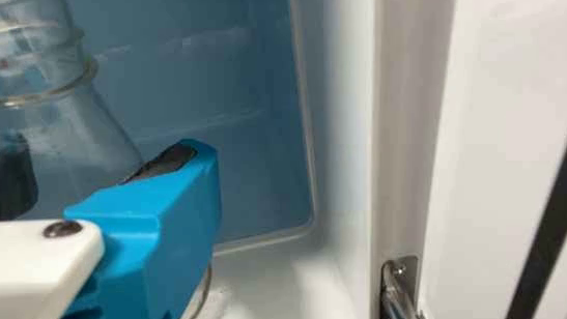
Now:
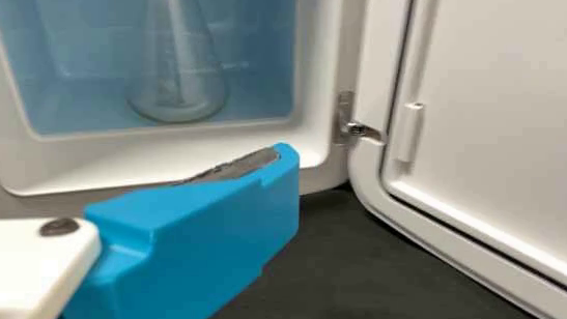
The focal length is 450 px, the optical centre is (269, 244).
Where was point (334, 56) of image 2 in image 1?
[370, 203]
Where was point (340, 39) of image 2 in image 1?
[381, 178]
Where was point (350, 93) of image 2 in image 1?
[411, 258]
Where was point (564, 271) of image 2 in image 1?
out of view
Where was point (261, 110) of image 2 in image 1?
[263, 213]
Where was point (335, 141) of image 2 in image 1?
out of view
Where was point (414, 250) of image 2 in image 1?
out of view
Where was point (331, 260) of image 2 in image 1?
out of view
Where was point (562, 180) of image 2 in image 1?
out of view
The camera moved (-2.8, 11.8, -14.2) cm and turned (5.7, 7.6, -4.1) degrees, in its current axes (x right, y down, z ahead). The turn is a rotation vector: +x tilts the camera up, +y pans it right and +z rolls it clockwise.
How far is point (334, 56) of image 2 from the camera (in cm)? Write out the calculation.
Match in image 1: (370, 203)
Lens distortion: small
Without the rotation = (370, 203) rotated by (-5.7, -7.6, 4.1) degrees = (310, 253)
Parallax in y = 253 - 56 = 197 px
Pixels from centre = 253 - 244 = 9 px
Depth = (focal length * move down - pixels from centre * move ahead) / parallax = (450 * 11.8 - 9 * (-14.2)) / 197 = (5310 - (-127.8)) / 197 = 5437.8 / 197 = 27.6 cm
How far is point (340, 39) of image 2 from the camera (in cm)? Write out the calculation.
Match in image 1: (381, 178)
Lens distortion: small
Without the rotation = (381, 178) rotated by (-5.7, -7.6, 4.1) degrees = (321, 230)
Parallax in y = 230 - 39 = 191 px
Pixels from centre = 230 - 244 = -14 px
Depth = (focal length * move down - pixels from centre * move ahead) / parallax = (450 * 11.8 - (-14) * (-14.2)) / 191 = (5310 - 198.8) / 191 = 5111.2 / 191 = 26.8 cm
